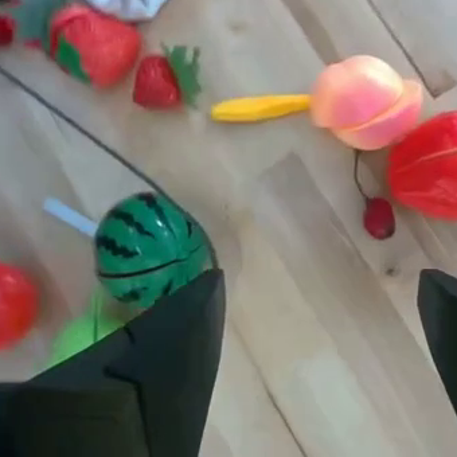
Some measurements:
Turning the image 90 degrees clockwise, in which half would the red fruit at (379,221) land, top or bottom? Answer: bottom
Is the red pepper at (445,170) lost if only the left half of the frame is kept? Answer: yes
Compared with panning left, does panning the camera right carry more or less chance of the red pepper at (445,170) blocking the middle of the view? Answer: more
